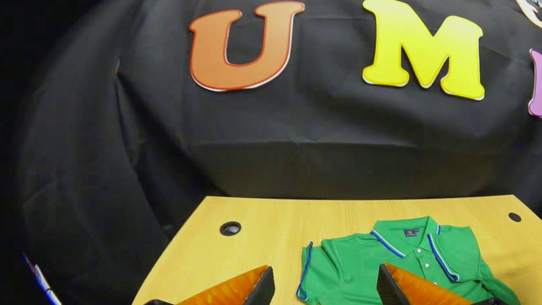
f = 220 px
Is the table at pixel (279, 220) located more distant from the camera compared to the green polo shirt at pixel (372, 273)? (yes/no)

yes

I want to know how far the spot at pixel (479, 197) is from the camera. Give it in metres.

0.412m

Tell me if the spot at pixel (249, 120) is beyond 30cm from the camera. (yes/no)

yes

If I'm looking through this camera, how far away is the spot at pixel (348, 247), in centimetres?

35.5cm

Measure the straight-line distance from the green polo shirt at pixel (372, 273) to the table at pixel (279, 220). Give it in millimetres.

255mm

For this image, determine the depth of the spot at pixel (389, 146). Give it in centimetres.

45.5cm

